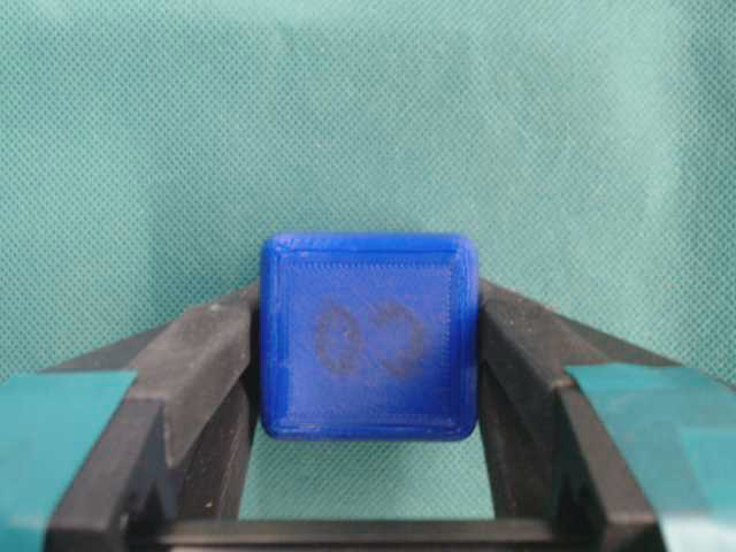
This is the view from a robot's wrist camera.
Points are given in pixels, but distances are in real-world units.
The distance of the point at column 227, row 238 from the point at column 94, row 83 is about 5 cm.
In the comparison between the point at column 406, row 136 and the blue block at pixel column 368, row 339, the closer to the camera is the blue block at pixel column 368, row 339.
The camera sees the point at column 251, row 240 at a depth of 17 cm.
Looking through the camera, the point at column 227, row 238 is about 17 cm away.
